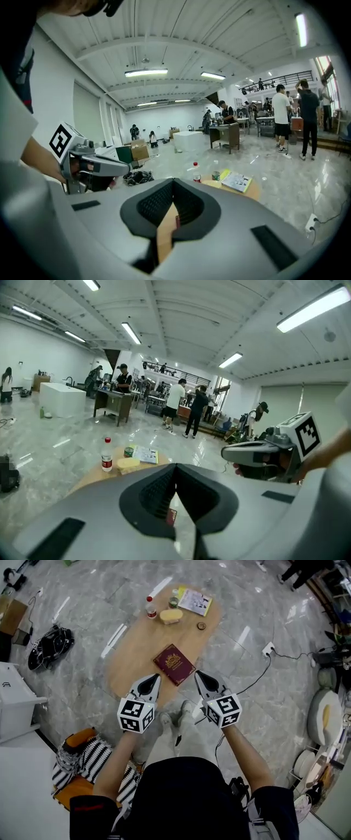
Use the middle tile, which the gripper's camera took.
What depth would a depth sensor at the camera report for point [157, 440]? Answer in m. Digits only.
2.06
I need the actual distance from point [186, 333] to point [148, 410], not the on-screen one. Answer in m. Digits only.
3.32
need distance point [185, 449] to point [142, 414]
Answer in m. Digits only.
2.39
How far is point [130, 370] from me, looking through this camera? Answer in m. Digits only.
4.18
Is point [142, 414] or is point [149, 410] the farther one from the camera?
point [149, 410]
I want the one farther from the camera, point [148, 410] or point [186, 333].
point [148, 410]
